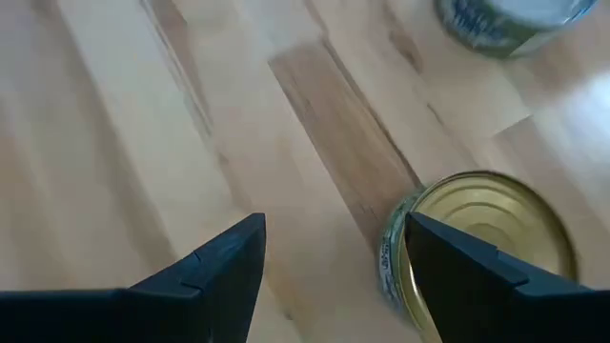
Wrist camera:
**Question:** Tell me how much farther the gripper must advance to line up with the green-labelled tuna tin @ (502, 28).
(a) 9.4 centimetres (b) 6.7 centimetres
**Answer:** a

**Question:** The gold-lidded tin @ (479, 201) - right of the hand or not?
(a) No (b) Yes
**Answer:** b

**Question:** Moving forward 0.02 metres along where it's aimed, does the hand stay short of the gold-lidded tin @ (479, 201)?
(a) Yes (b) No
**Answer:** a

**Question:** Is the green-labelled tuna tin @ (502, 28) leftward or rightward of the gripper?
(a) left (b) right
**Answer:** b

